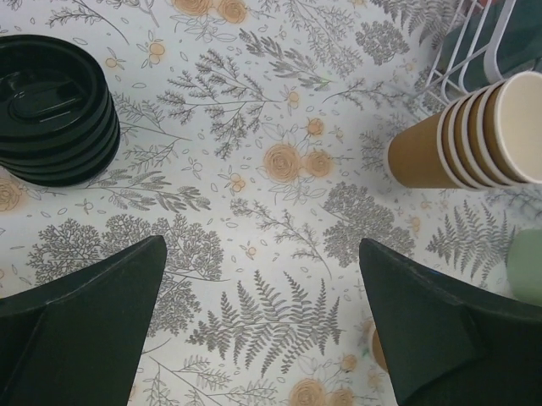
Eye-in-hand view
If the camera pans left, will the paper cup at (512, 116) drift toward the middle of the frame?
Answer:
no
To get the lid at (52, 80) farther from the gripper, should someone slide it left or right in the camera image?
Answer:
left
Pushing the paper cup rightward: does that bring it nearer the image centre?
Answer:
no
Which direction, left or right, do you sweep the lid to get it closer to the gripper, as the camera sees it?
Answer:
right
